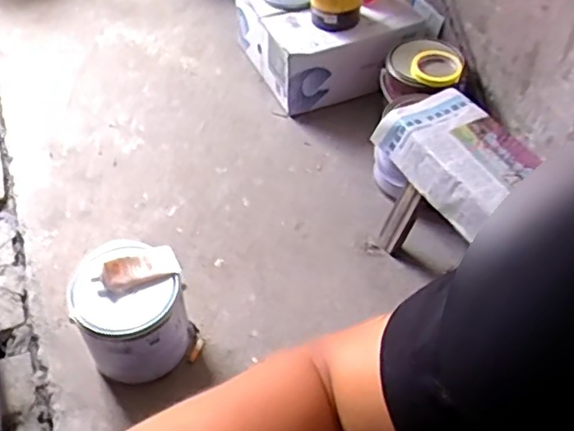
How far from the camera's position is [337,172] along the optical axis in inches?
47.96

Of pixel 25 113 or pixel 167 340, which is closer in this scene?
pixel 167 340

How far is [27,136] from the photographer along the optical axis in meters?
1.302

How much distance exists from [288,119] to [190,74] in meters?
0.301

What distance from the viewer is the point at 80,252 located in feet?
3.573

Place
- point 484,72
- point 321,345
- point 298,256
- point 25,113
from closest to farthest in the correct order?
point 321,345 < point 298,256 < point 484,72 < point 25,113

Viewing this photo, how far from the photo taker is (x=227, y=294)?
1.038m

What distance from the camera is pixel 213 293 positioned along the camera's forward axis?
104.2 cm

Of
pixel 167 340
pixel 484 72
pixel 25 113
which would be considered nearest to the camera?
pixel 167 340

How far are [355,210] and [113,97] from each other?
0.654 metres

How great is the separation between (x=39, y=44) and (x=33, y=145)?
0.404 metres

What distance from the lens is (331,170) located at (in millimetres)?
1222

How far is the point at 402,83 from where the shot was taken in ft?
3.902

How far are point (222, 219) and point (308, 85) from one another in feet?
1.196

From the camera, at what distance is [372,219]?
114.7 centimetres

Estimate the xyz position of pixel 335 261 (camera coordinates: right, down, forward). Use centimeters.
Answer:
(8.9, 8.3, 109.8)

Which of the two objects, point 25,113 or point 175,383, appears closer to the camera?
point 175,383

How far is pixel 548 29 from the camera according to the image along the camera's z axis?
1032mm

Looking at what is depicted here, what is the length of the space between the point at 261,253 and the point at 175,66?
64.2cm

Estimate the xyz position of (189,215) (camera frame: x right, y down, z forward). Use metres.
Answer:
(-0.188, -0.001, 1.159)

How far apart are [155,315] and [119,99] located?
744mm

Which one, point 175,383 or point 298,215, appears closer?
point 175,383

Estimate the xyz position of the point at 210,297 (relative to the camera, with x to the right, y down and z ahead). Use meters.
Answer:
(-0.131, 0.141, 1.037)
